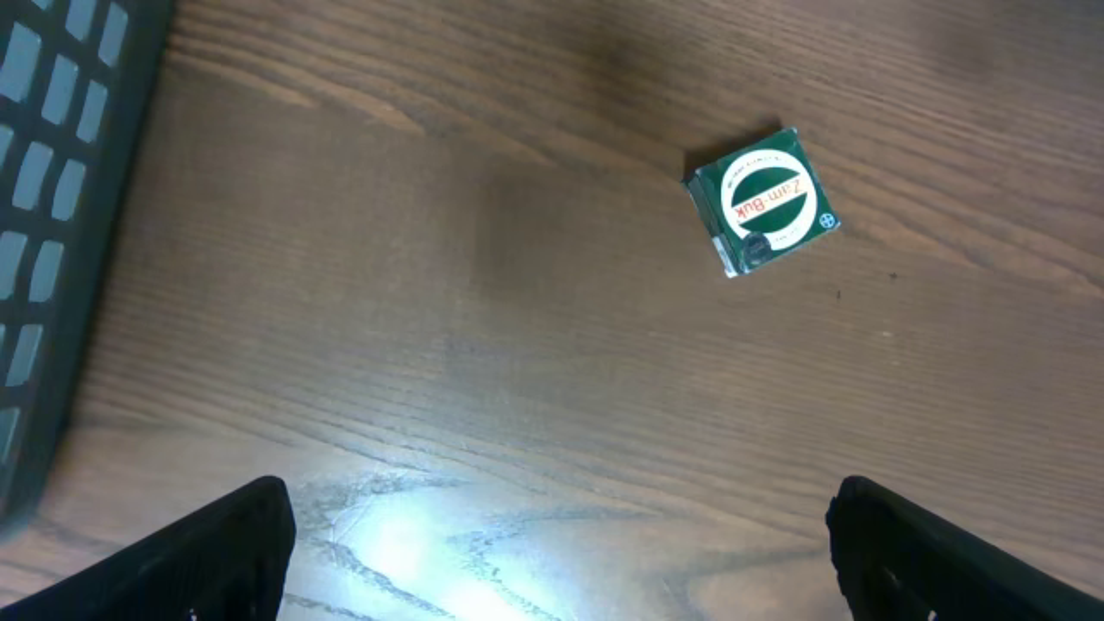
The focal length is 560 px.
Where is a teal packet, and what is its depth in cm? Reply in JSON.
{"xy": [756, 192], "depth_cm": 30.6}
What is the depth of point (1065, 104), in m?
0.36
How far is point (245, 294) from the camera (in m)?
0.30
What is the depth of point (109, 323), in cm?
28.8
